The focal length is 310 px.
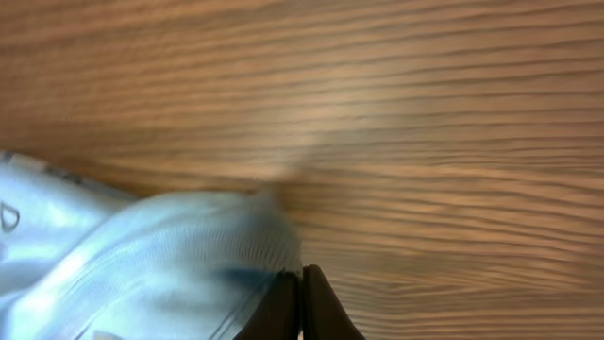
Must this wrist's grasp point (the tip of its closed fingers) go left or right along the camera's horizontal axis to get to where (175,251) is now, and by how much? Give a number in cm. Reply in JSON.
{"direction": "left", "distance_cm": 7.3}

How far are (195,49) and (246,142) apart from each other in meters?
0.067

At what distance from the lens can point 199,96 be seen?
0.625ft

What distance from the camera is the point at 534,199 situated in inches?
7.06

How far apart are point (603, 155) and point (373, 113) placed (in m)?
0.136

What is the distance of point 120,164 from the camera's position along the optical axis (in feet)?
0.634

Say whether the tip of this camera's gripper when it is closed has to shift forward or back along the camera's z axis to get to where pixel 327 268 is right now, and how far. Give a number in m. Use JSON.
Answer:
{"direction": "forward", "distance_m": 0.092}

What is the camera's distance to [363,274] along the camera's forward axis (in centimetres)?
18.5

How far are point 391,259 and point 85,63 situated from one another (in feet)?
0.750

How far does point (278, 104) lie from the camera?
0.616 ft

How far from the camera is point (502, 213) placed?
180mm

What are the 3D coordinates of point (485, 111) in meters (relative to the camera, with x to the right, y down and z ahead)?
(0.111, -0.034, 0.181)

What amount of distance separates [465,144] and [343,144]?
7.2cm

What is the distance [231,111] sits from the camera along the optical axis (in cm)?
18.9

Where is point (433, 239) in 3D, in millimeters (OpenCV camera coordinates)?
(81, 42, 183)

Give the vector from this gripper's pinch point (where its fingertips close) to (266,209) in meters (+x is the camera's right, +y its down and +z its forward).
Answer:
(-0.020, -0.010, 0.093)

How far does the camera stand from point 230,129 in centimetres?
18.9

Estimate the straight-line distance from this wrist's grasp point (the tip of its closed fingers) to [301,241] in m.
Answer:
0.093

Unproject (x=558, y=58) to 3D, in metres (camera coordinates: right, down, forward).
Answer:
(0.153, -0.065, 0.179)

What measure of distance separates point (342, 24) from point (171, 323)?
20.9cm

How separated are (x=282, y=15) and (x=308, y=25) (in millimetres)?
17

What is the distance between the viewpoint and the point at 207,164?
0.190 meters
